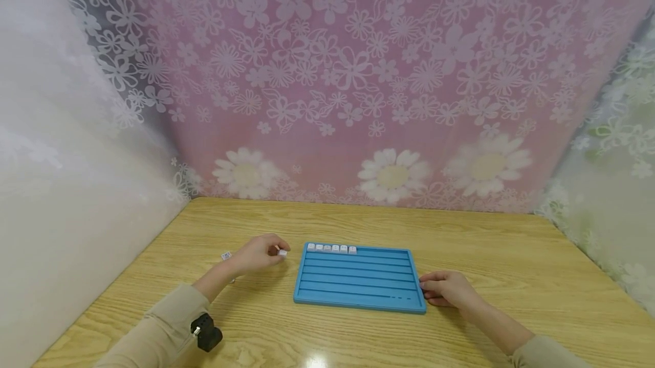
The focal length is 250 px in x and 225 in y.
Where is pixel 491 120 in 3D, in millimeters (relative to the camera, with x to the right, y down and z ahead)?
(368, -153, 530)

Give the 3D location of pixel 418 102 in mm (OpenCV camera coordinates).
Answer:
(204, -190, 515)

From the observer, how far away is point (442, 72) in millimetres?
481

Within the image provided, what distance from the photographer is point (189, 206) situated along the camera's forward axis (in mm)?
709

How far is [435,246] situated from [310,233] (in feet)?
0.972

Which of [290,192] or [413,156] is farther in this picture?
[290,192]

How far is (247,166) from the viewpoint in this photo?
663mm

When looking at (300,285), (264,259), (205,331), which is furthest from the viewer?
(300,285)

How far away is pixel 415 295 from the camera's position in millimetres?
454

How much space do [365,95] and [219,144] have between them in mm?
381

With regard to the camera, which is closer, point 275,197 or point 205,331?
point 205,331

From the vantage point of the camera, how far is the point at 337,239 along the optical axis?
0.588 m

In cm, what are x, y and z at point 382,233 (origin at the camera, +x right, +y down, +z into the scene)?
(15.2, 13.6, 60.5)

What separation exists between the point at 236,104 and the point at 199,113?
0.098 meters

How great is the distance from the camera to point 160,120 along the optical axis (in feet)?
1.881

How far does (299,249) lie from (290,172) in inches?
8.91

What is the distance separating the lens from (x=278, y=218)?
664 millimetres

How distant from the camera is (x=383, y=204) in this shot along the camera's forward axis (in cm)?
70.1

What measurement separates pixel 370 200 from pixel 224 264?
0.425 m

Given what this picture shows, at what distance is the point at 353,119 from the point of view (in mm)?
548

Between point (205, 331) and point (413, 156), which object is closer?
point (205, 331)

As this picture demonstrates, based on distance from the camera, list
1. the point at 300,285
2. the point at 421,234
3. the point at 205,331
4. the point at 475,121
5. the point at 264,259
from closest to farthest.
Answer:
the point at 205,331
the point at 264,259
the point at 300,285
the point at 475,121
the point at 421,234

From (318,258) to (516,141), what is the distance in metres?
0.533
